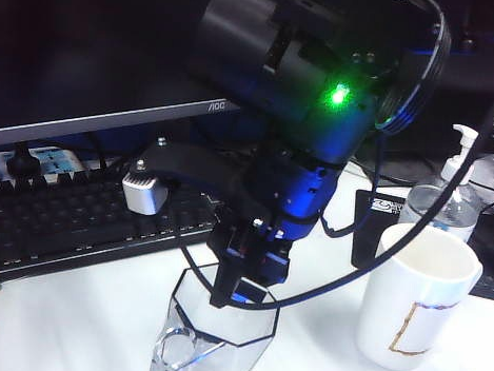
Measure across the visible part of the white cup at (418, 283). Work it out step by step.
Real size ≈ 13.8 cm
Edges: (369, 357), (452, 235)
Size in pixels = √((452 − 369)² + (357 − 235)²) = 148 px
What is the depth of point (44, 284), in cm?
49.9
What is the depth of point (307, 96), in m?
0.263
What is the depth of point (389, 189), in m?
0.763
